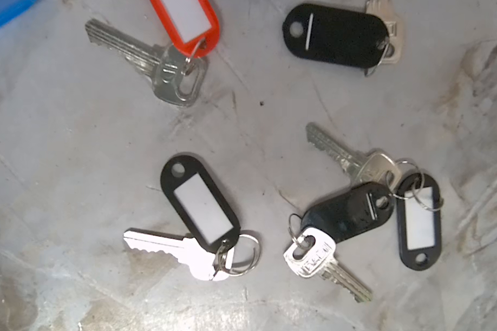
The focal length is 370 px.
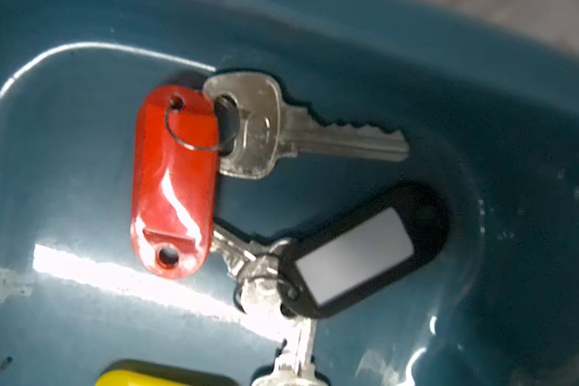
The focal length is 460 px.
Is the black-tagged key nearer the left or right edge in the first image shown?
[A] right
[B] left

A

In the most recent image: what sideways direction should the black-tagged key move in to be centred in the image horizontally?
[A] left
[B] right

A

